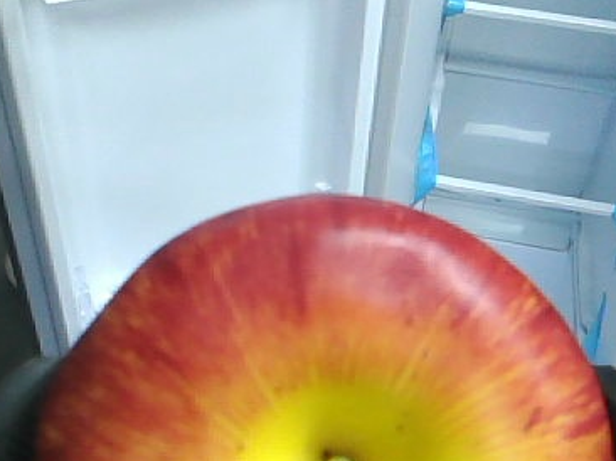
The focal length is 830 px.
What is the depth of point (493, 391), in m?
0.094
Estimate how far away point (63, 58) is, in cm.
63.2
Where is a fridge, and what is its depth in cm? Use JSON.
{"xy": [524, 39], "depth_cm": 134.9}
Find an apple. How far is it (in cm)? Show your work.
Pixel: (325, 429)
Endpoints: (41, 419), (606, 419)
Span in the image = 606 - 41 = 565 px
Real span: about 6.5 cm
Distance = focal length * real span / span in the image = 830 * 6.5 / 565 = 9.5 cm
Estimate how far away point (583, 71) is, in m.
1.362
